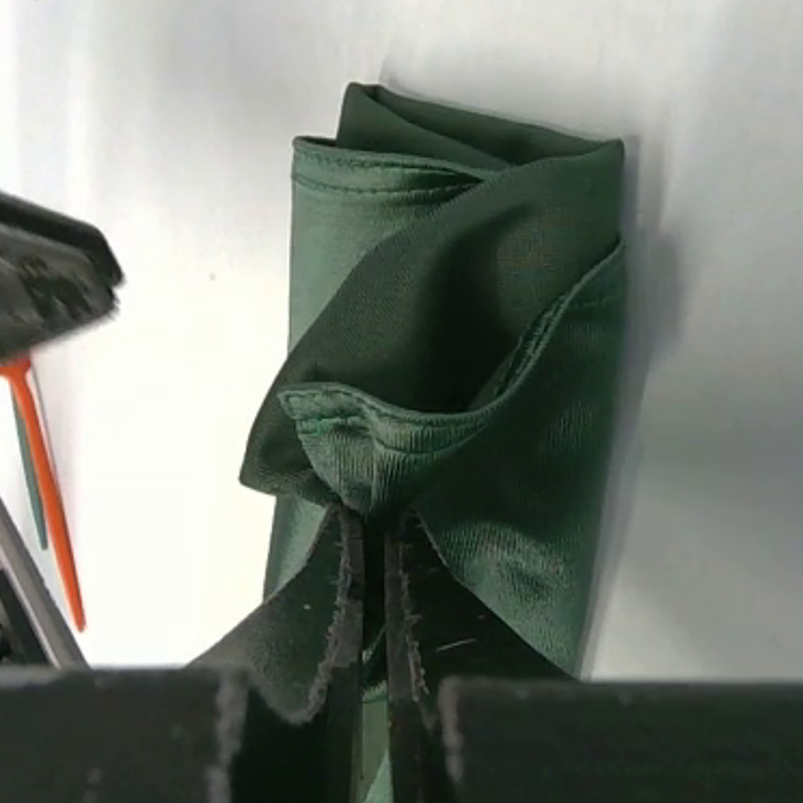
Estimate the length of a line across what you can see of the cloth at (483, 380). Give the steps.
Actual size ≈ 5.7 cm
Edges: (290, 349), (612, 401)
Size in pixels = √((612 − 290)² + (401 − 349)²) = 326 px
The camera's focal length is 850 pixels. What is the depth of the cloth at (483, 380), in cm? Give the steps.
Depth = focal length × actual size ÷ size in pixels = 850 × 5.7 ÷ 326 = 14.9 cm
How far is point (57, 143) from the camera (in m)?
0.354
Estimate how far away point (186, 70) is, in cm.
25.7
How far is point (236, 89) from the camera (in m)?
0.237
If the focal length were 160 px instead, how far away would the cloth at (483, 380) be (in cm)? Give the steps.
Depth = focal length × actual size ÷ size in pixels = 160 × 5.7 ÷ 326 = 2.8 cm
